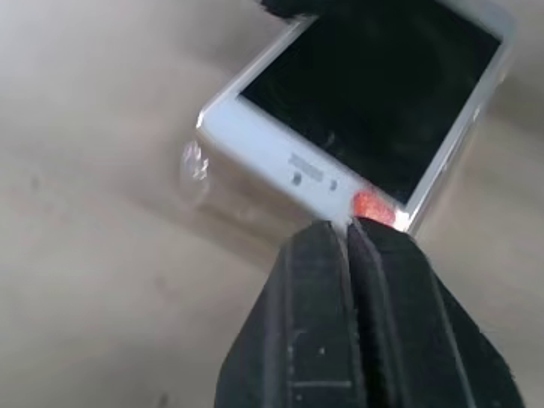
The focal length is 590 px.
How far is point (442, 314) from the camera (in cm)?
6.8
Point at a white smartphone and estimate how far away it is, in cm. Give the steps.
Position in the image: (355, 108)
Edge pixels: (284, 33), (459, 144)
Apparent span = √((459 - 284)² + (144 - 33)²) = 207 px
Physical span ≈ 5.6 cm
Depth = focal length × physical span / apparent span = 590 × 5.6 / 207 = 16.0 cm
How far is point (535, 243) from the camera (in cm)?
14.9
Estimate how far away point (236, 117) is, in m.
0.144
